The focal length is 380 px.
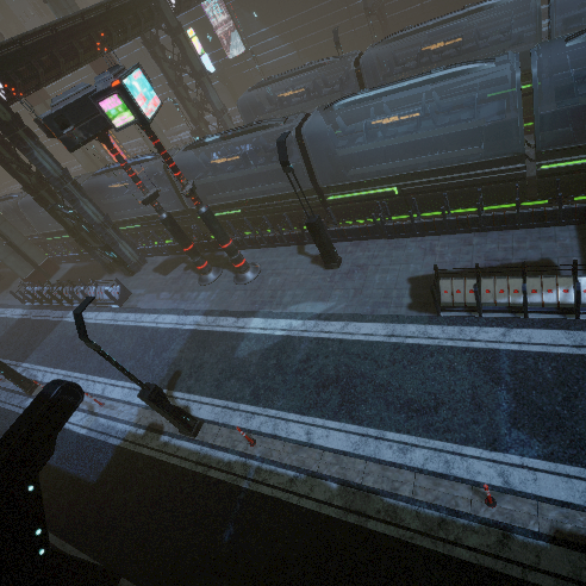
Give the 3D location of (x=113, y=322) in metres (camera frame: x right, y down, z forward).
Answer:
(-9.22, 1.41, 20.31)

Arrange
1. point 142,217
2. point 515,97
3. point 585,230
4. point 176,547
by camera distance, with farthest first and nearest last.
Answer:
1. point 142,217
2. point 515,97
3. point 585,230
4. point 176,547

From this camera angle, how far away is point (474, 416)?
9669 mm

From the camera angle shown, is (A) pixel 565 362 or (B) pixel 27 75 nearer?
(A) pixel 565 362

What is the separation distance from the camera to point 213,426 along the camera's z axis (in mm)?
12961

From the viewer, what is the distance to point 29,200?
29373 mm

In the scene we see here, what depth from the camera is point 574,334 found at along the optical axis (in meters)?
9.87

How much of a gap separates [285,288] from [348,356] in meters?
4.83

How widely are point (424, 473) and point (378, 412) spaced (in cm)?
192

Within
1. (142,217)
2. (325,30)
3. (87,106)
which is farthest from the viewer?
(325,30)

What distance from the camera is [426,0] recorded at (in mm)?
28516

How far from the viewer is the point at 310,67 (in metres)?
20.2

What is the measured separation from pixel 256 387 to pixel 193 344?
4301mm

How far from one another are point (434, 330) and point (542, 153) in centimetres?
706

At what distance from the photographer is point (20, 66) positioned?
17.7 meters

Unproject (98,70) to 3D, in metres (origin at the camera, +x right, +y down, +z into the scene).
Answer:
(-15.93, -18.28, 30.35)

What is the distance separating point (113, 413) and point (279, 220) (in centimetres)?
1113

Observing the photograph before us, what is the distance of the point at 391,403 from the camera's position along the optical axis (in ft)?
35.6

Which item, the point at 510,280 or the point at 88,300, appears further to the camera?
the point at 510,280

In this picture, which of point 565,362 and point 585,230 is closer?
point 565,362

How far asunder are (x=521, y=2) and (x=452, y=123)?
23.2m

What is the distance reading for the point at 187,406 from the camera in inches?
555

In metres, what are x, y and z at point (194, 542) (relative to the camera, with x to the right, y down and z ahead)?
(-2.54, 6.45, 10.74)
